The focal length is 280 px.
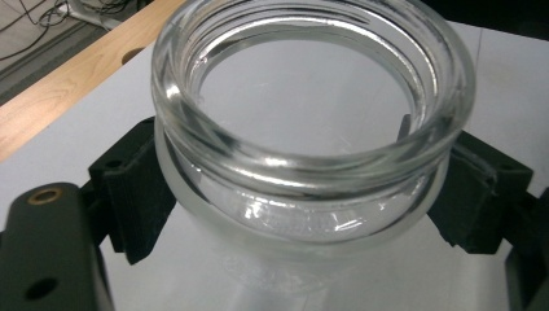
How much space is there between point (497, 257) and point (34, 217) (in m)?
0.28

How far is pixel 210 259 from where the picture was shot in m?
0.21

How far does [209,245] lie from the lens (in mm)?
218

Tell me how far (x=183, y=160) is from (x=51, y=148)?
267mm

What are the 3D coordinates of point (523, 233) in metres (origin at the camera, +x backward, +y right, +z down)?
(-0.066, 0.059, 0.019)

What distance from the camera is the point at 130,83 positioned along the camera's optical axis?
0.32m

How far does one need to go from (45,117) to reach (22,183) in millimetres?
103

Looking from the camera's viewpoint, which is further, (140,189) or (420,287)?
(420,287)

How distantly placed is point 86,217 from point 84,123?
0.27 m

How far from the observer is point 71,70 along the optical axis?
14.19 inches

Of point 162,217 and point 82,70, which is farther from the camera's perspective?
point 82,70

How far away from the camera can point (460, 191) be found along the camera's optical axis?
78mm

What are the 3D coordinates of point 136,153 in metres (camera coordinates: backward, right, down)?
(-0.075, -0.037, 0.000)

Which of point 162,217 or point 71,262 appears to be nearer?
point 71,262

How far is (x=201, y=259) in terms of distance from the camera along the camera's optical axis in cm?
21.2

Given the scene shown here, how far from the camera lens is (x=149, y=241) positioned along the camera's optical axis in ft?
0.26

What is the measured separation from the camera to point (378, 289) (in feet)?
0.66
